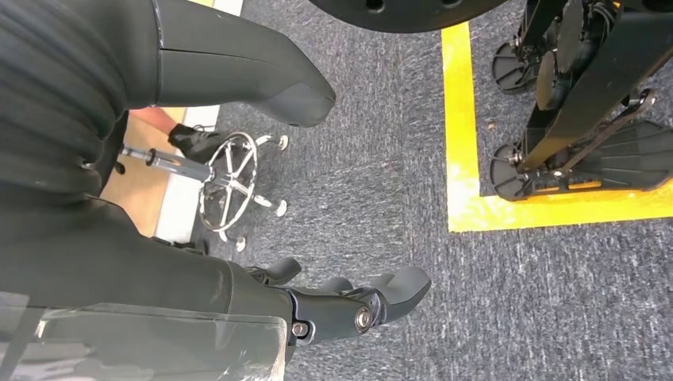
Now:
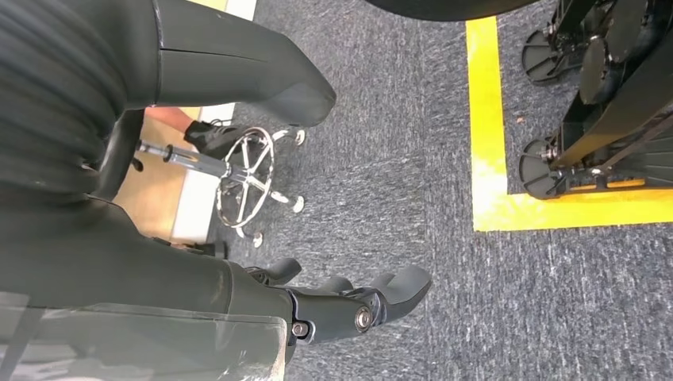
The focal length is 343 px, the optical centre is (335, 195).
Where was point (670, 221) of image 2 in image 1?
[623, 220]
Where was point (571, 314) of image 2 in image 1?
[538, 309]
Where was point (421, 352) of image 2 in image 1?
[399, 349]
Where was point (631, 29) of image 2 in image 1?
[572, 44]
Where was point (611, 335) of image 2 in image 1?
[573, 327]
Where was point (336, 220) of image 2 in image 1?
[318, 223]
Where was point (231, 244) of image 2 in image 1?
[214, 249]
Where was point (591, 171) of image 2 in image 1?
[553, 174]
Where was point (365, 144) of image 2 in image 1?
[346, 149]
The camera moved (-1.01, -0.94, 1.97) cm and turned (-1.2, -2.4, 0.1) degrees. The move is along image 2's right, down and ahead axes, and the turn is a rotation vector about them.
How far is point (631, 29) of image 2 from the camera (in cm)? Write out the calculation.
In image 1: (572, 44)
Lens distortion: small
With the camera's turn undone = (572, 44) rotated by (1.2, 2.4, -0.1) degrees = (596, 30)
Shift in x = 596 - 631 = -35 px
Pixels from centre = 596 - 335 = 261 px
Depth = (focal length * move right - pixels from centre * move ahead) / shift = (343 * (-1.01) - 261 * 1.97) / (-35) = (-346.43 - 514.17) / (-35) = -860.6 / (-35) = 24.6 cm
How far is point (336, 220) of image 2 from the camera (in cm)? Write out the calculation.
In image 1: (318, 223)
Lens distortion: small
With the camera's turn undone = (318, 223) rotated by (1.2, 2.4, -0.1) degrees = (332, 216)
Shift in x = 332 - 336 = -4 px, too small to triangulate
Estimated depth: about 90.7 cm
